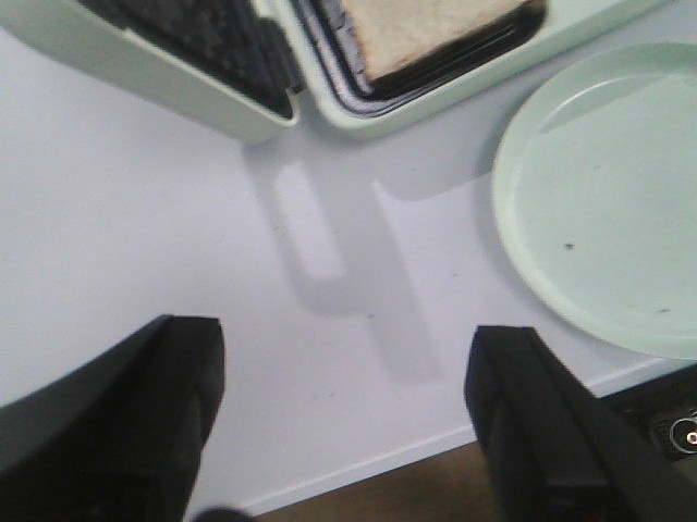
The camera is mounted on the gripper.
Q1. I'm trying to tell which is farther from the camera, the surface at (555, 74) or the surface at (65, 312).
A1. surface at (65, 312)

Q2. For this image, is the camera closer to the surface at (394, 19) or not, when compared with the surface at (308, 277)?
A2. Yes.

Q3. How far off is the surface at (514, 127) from whoever took this picture in mm? Leave out the unit.
A3. 333

Q4. Estimate the camera's range to the surface at (506, 236). Use mm. Leave out the unit.
A4. 327

Q5. Please give distance of the surface at (65, 312) from the surface at (514, 127). Use mm. Leave out the unit.
A5. 364

Q6. Estimate the distance between the camera and the surface at (312, 473). Use mm. Leave out the unit.
A6. 353

